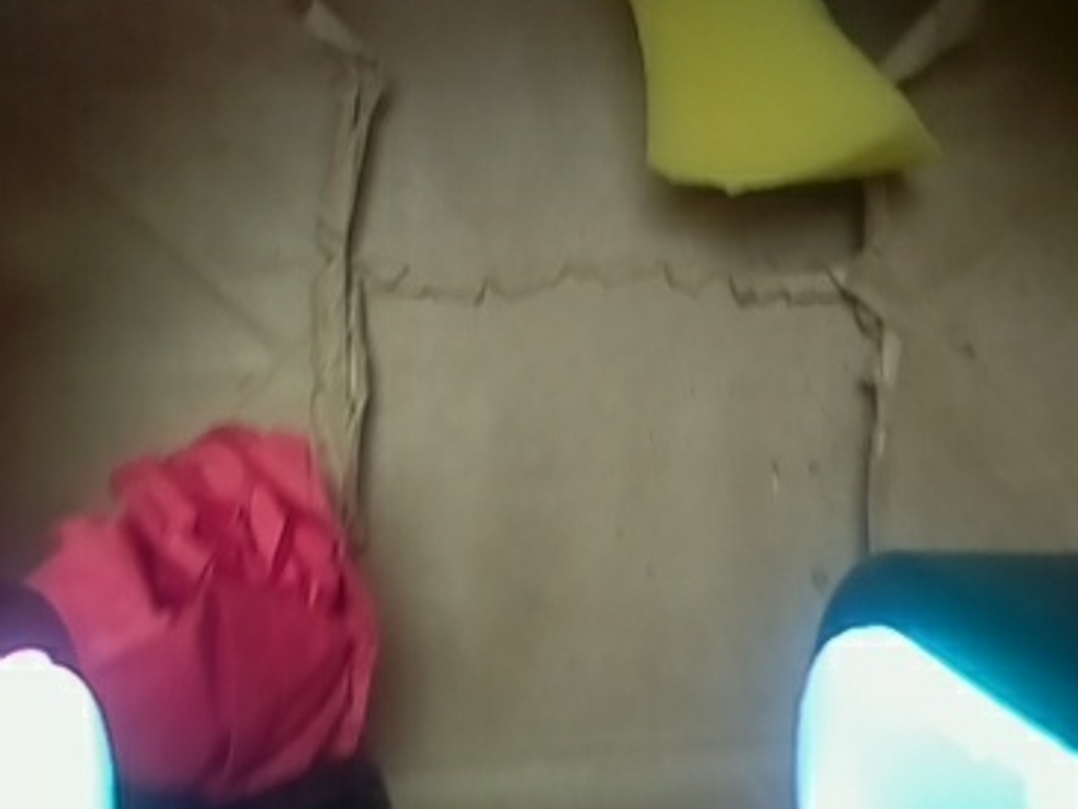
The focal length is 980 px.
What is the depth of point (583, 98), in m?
0.20
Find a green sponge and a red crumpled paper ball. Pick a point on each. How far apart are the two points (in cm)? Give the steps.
Green sponge: at (748, 33), depth ≈ 16.7 cm
Red crumpled paper ball: at (228, 603), depth ≈ 13.7 cm
Offset in the image plane ≈ 12.2 cm
Depth offset = 16.7 − 13.7 = 3.0 cm
Straight-line distance = √(offset in the image plane² + depth offset²) = √(12.2² + 3.0²) = 12.6 cm
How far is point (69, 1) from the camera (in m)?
0.20
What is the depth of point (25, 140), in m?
0.20
